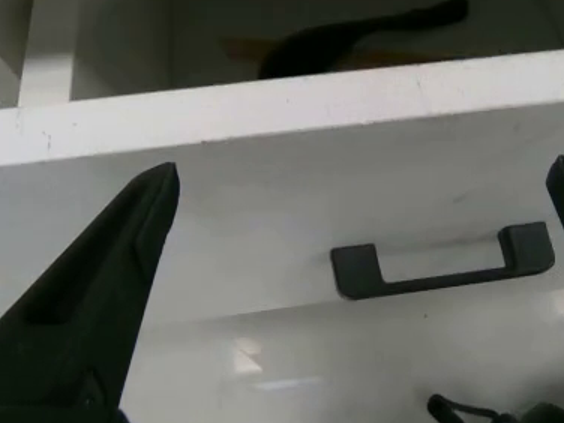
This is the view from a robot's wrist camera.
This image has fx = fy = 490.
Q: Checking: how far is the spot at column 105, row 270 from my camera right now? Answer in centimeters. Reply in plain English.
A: The estimated depth of the spot at column 105, row 270 from the camera is 9.6 centimetres.
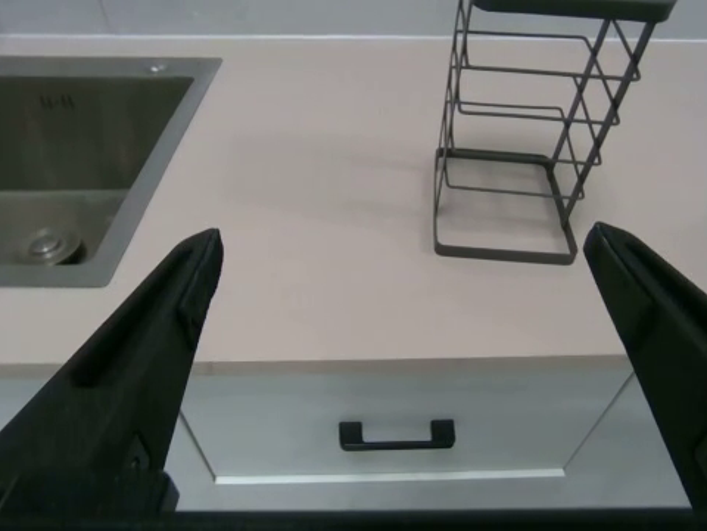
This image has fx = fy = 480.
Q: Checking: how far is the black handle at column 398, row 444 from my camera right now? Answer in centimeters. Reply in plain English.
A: The estimated depth of the black handle at column 398, row 444 from the camera is 40.0 centimetres.
